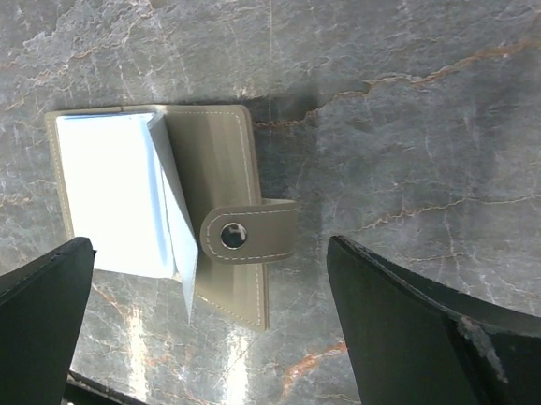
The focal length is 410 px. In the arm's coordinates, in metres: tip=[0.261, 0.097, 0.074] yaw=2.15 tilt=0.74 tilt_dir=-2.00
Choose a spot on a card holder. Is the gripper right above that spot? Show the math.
Card holder: pixel (243, 224)
Where the gripper would land: (217, 238)
Offset right in the image ≈ 0.009 m
Offset up in the image ≈ 0.006 m
Image right, in the arm's axes = (cos(yaw), sin(yaw)) = (cos(2.15), sin(2.15)) = (-0.547, 0.837)
Image up, in the arm's axes = (-sin(yaw), cos(yaw)) = (-0.837, -0.547)
Move = offset right × image right + offset up × image up = 0.009 × (-0.547, 0.837) + 0.006 × (-0.837, -0.547) = (-0.010, 0.004) m
Target = tip + move = (0.261, 0.097) + (-0.010, 0.004) = (0.251, 0.101) m
Length of the move = √((-0.010)² + 0.004²) = 0.011 m
Lined up (within 0.02 m)? 0.011 < 0.02, so yes
